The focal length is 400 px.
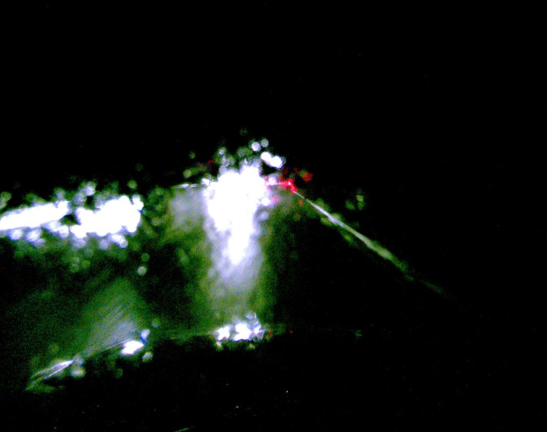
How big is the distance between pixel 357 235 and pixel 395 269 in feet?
11.4

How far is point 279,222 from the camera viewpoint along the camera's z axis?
12851 millimetres

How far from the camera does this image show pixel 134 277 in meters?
6.16

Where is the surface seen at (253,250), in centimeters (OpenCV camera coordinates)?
(-40, 67, 815)

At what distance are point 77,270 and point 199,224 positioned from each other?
5.14 meters

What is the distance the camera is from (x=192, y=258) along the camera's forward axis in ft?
25.0

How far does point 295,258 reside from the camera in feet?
24.2

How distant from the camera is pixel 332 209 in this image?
15.6m

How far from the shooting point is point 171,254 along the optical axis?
25.8 ft

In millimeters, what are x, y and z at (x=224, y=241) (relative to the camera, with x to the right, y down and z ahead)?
(-1146, 589, 9444)

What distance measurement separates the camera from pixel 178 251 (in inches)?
319

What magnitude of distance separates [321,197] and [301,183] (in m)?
6.38

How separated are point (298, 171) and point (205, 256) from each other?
66.0 ft

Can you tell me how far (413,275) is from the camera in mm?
6149

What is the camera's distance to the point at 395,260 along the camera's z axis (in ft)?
23.0

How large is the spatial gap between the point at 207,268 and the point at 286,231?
4297 mm

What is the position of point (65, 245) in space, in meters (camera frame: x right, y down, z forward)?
(-4.06, 0.57, 7.89)

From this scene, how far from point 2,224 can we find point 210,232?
509 centimetres
